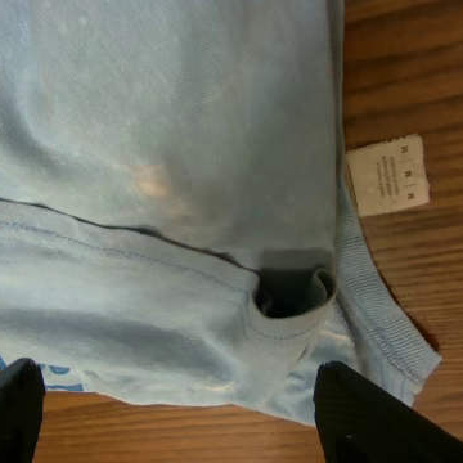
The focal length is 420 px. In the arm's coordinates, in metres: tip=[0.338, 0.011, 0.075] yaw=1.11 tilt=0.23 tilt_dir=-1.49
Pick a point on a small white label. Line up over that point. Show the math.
Small white label: pixel (385, 165)
Going straight down, the gripper lands at: (214, 233)
Error right in the picture ≈ 0.055 m
Error up in the picture ≈ 0.025 m
Picture right, in the arm's axes = (cos(yaw), sin(yaw)) = (cos(1.11), sin(1.11)) = (0.445, 0.896)
Picture up, in the arm's axes = (-sin(yaw), cos(yaw)) = (-0.896, 0.445)
Move = error right × picture right + error up × picture up = 0.055 × (0.445, 0.896) + 0.025 × (-0.896, 0.445) = (0.002, 0.060) m
Target = tip + move = (0.338, 0.011) + (0.002, 0.060) = (0.340, 0.071) m
Length of the move = √(0.002² + 0.060²) = 0.060 m
Lined up already (within 0.02 m)? 0.060 ≥ 0.02, so no
